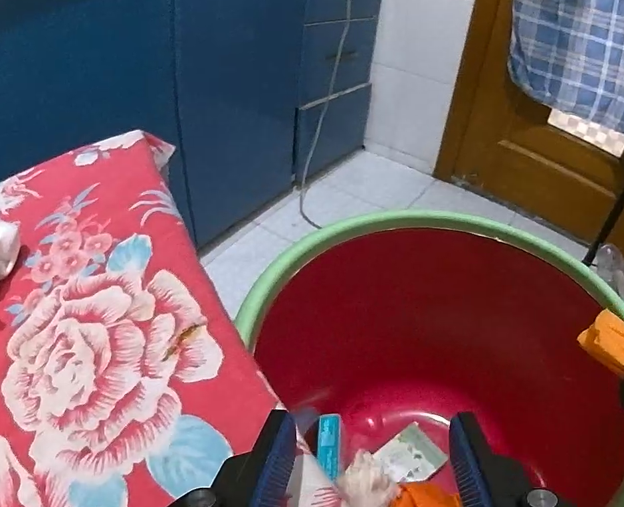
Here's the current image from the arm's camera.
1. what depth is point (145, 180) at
about 279 millimetres
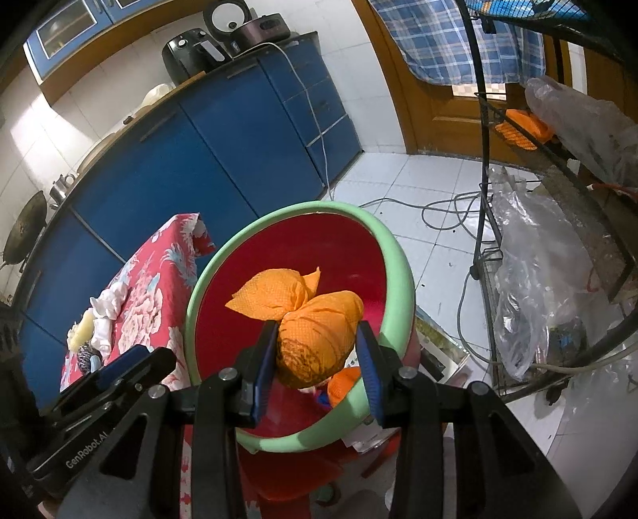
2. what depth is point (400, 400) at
about 67 millimetres
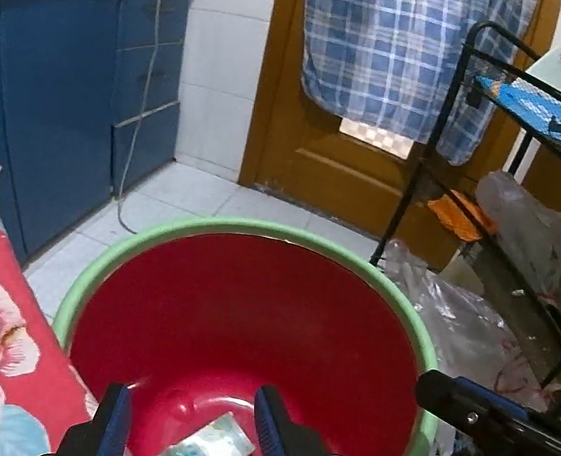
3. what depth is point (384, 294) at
about 269 millimetres
